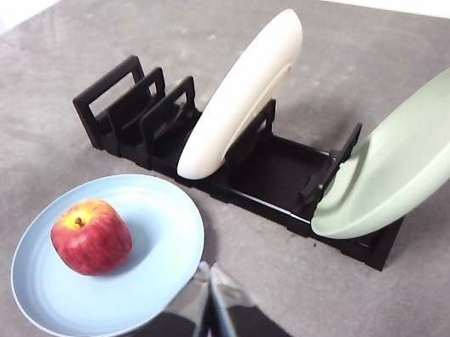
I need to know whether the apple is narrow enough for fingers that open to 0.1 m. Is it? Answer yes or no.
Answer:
Yes.
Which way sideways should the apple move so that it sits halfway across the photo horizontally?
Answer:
Right.
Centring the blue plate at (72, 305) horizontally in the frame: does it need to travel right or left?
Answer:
Right.
